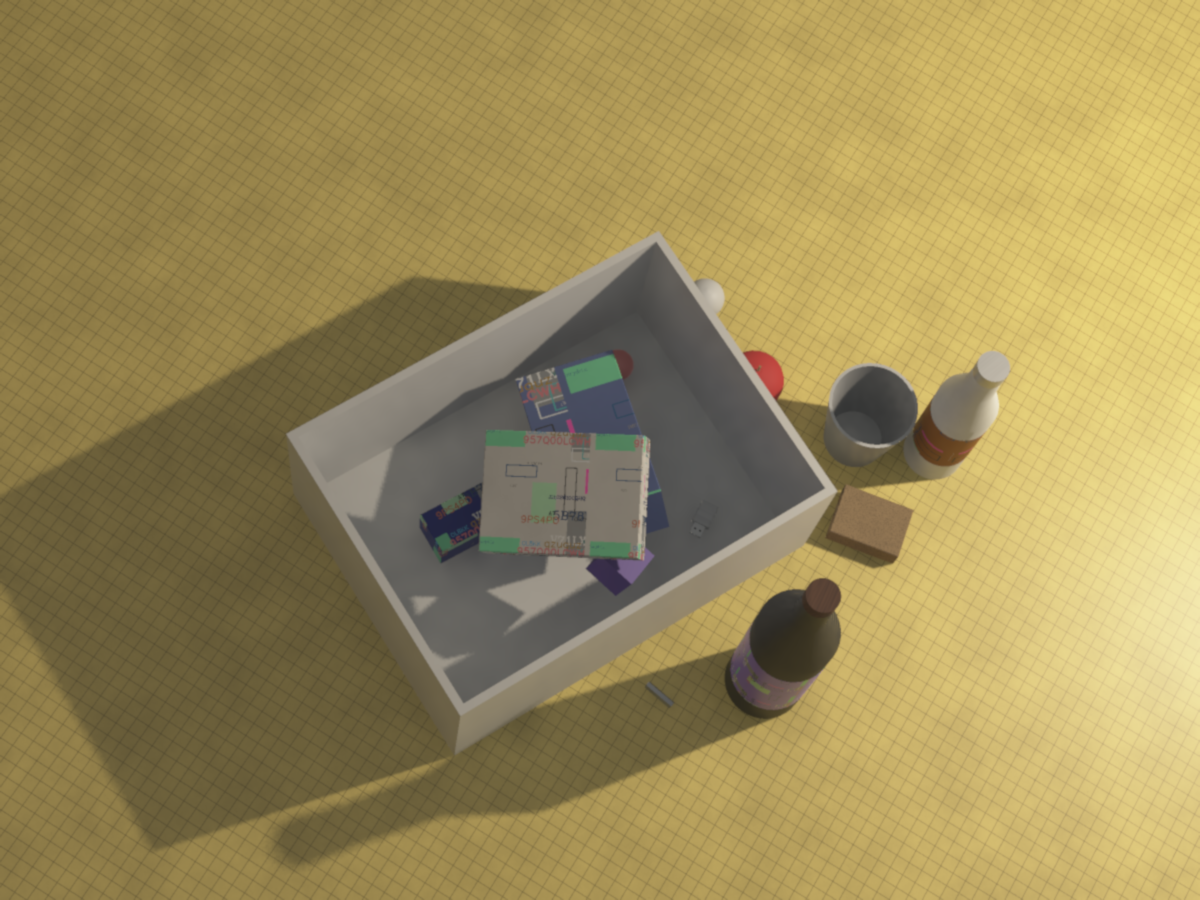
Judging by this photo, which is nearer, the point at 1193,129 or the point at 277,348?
the point at 277,348

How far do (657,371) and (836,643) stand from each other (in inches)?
15.77

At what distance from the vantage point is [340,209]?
2.202m

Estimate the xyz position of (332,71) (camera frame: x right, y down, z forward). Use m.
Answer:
(-0.278, -0.394, 2.253)

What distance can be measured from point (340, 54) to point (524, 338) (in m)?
0.416

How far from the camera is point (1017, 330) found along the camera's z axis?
87.73 inches

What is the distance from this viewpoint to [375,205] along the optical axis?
220.7 centimetres

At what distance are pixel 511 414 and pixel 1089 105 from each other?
0.722 m

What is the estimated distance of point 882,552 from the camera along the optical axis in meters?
2.112

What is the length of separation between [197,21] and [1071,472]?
1.013 m

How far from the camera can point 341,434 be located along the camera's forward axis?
1.999 metres

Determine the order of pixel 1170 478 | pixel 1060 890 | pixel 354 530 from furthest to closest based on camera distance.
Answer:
pixel 1170 478 → pixel 1060 890 → pixel 354 530

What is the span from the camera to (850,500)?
6.963 ft

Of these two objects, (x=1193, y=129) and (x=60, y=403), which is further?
(x=1193, y=129)

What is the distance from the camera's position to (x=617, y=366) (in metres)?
2.061

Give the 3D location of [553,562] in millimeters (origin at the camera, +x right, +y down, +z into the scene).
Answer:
(-45, 109, 2095)

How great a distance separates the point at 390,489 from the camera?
2104 mm

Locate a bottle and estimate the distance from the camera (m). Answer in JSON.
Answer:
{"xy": [956, 418], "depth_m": 2.026}
